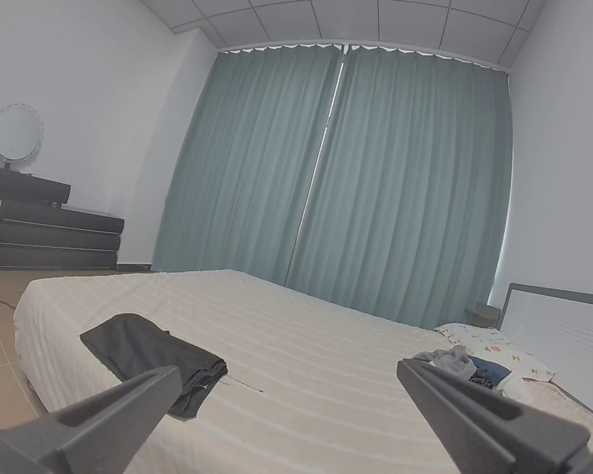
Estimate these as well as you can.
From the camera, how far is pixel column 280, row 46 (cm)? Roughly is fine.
Close to 238 centimeters.
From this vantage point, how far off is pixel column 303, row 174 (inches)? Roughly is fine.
It's 85 inches away.
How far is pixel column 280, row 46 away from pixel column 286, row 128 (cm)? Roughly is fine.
About 116 centimeters apart.
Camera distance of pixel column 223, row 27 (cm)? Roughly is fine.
I'd say 217 centimeters.
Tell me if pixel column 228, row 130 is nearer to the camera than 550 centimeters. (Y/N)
Y
